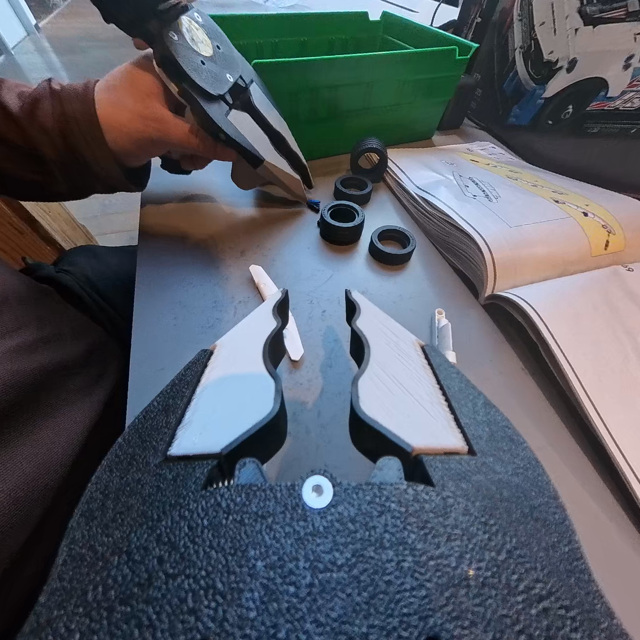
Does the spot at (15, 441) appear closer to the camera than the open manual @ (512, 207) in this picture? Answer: yep
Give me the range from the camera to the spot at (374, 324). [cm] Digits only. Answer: 10.8
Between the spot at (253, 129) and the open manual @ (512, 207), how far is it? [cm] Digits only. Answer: 24.6
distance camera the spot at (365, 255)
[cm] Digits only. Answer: 25.9
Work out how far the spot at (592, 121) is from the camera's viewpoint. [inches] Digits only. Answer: 11.9
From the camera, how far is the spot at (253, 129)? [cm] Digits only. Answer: 23.4
